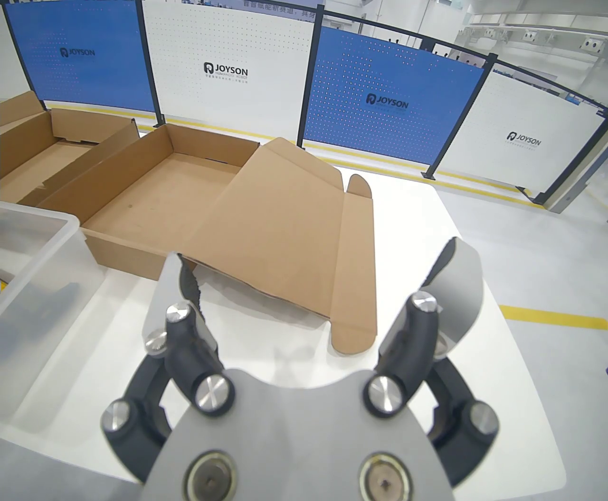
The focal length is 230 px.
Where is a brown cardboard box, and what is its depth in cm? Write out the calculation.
Pixel: (269, 216)
Endpoints: (96, 166), (374, 268)
Apparent size = √((374 - 96)² + (268 - 166)²) = 296 px
Physical size ≈ 48.3 cm
Depth = focal length · physical size / apparent size = 230 · 48.3 / 296 = 37.5 cm
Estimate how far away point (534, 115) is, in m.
1.95
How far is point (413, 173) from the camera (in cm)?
243.5
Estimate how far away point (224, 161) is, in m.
0.51
